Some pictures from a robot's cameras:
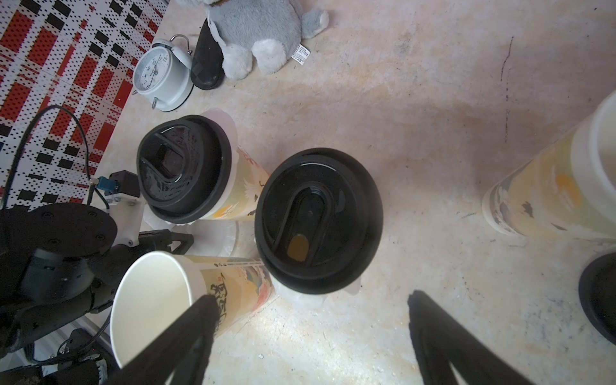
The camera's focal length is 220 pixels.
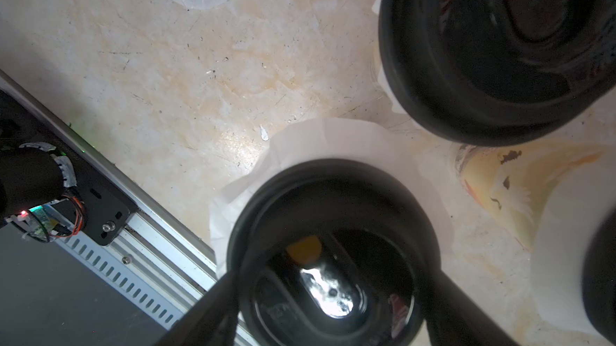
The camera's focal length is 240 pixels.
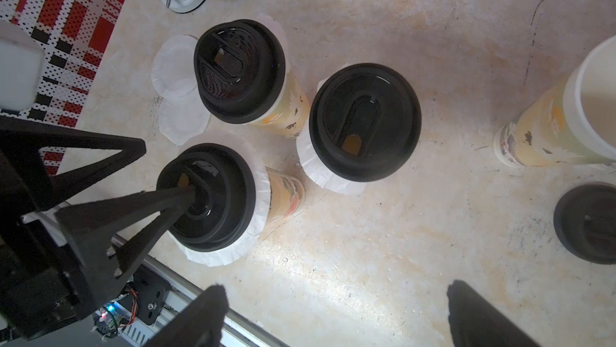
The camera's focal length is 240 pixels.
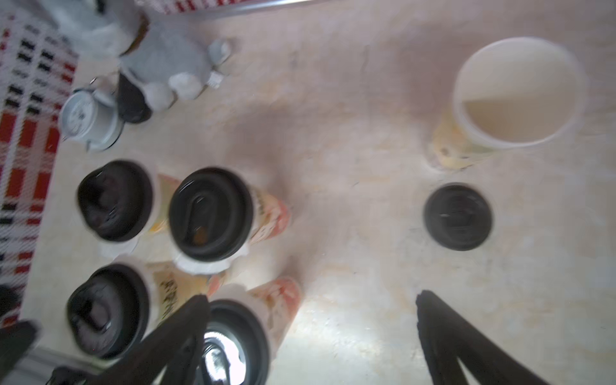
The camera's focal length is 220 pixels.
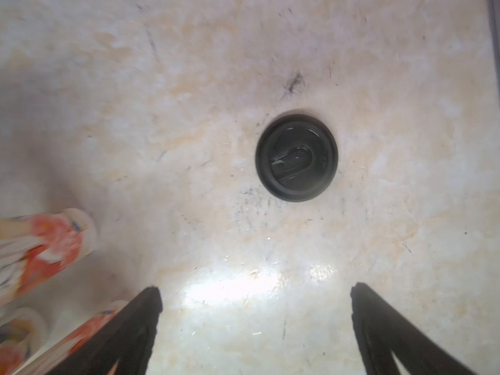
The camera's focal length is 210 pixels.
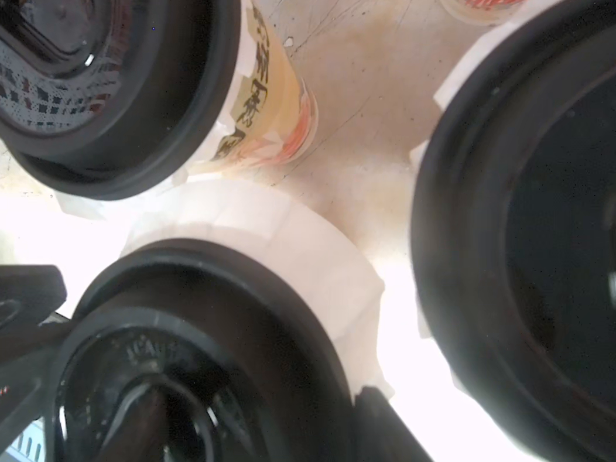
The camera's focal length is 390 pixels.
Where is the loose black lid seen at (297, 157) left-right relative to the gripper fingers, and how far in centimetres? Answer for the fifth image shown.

Right: 4.4 centimeters.

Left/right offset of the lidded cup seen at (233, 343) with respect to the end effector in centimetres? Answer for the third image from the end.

Left: 6.7 centimeters.

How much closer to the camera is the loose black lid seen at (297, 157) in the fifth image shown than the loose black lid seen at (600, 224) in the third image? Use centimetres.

6.0 centimeters.

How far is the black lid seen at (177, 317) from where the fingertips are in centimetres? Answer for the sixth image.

3.4 centimeters.

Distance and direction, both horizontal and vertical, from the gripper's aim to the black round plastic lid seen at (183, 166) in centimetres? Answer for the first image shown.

Left: 10.3 centimeters and up: 2.6 centimeters.

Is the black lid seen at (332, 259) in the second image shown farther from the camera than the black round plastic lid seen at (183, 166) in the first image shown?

No.

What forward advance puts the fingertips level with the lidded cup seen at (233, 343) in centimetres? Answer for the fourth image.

4.7 centimeters.

